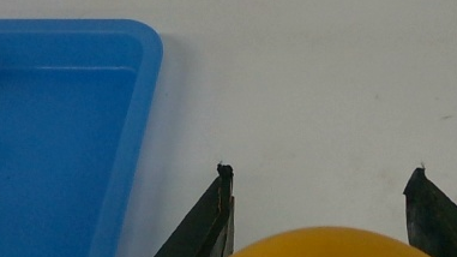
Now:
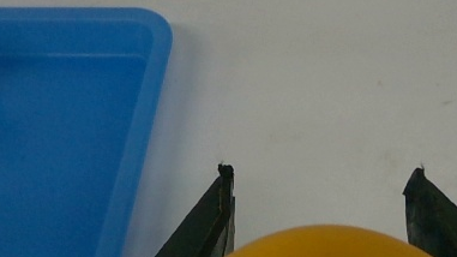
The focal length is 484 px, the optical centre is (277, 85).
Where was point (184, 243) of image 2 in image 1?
on the gripper
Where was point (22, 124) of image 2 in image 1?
[7, 141]
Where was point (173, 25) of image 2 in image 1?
[163, 37]
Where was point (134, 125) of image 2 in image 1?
[123, 144]
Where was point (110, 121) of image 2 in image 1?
[99, 138]
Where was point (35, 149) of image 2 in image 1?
[21, 168]
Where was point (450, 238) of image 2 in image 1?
on the gripper
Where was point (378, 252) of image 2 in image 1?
on the gripper
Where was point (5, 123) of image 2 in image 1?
out of view
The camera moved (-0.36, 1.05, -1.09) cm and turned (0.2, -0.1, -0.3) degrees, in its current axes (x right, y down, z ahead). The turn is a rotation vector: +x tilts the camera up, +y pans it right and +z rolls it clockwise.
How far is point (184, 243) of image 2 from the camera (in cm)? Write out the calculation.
Match in image 1: it moves with the camera, so can't triangulate
Depth ≈ 7.6 cm
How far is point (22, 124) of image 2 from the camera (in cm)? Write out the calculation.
Match in image 1: (7, 141)
Lens distortion: small
Corrected for the turn = (7, 141) rotated by (-0.2, 0.1, 0.3) degrees = (8, 141)
Disparity in y = 141 - 124 = 17 px
Pixels from centre = 141 - 85 = 56 px
Depth = (focal length · move down - pixels from centre · move ahead) / disparity = (484 · 1.05 - 56 · (-1.09)) / 17 = (508.2 - (-61.04)) / 17 = 569.24 / 17 = 33.5 cm
